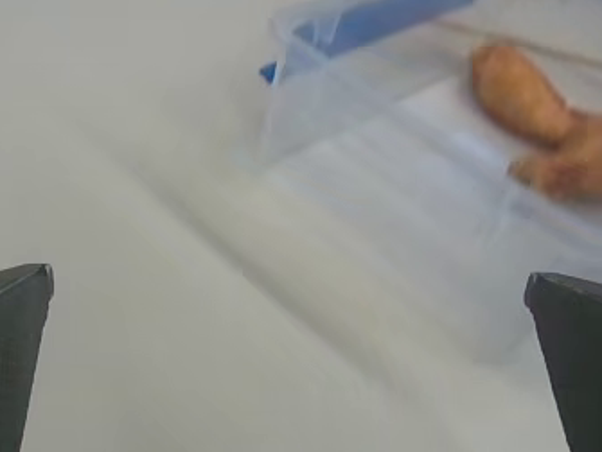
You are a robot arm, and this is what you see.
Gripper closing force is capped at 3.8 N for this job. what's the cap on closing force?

Closing force is capped at 3.8 N.

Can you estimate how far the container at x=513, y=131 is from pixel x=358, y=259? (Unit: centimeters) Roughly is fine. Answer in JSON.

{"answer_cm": 12}

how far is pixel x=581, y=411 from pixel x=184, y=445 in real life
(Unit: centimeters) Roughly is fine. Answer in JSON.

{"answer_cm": 10}

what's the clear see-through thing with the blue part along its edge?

a clear plastic container

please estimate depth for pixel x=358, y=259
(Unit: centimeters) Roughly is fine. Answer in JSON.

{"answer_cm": 23}

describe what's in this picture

A blurry wrist-camera view of a clear plastic container with a blue piece at its edge and browned, drumstick-like items at the right, with dark gripper fingers at both sides.

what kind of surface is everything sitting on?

It's a plain, whitish, smooth-looking surface.

